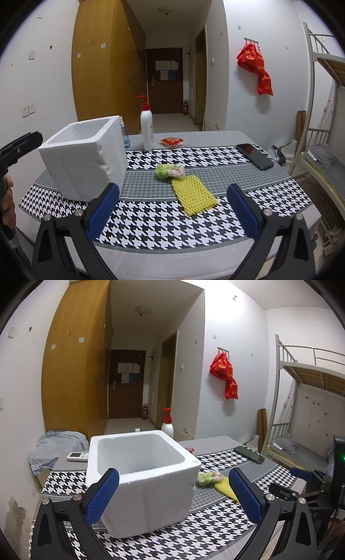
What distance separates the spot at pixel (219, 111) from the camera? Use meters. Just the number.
1.56
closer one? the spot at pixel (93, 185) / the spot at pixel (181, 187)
spot at pixel (93, 185)
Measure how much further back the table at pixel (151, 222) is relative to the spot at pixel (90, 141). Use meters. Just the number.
0.04
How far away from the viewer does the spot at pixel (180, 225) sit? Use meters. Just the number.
0.23
